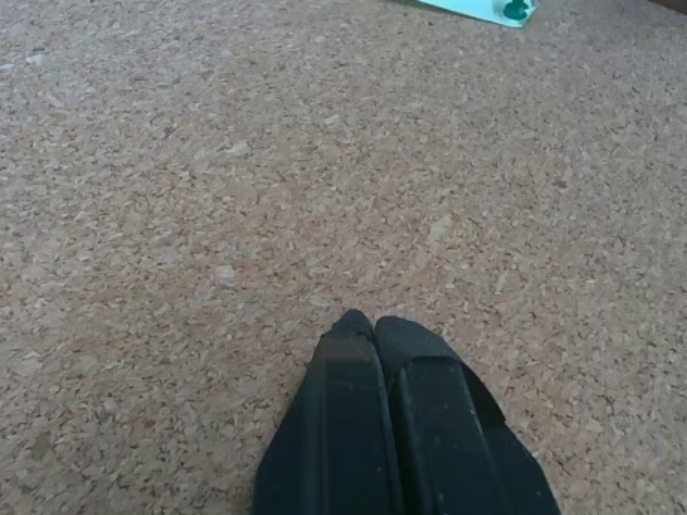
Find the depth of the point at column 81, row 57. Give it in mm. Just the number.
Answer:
152
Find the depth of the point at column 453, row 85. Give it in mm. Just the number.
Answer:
162
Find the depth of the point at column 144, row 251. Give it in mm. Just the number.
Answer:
115
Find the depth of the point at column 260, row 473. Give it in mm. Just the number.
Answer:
71
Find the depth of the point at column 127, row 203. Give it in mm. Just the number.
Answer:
122
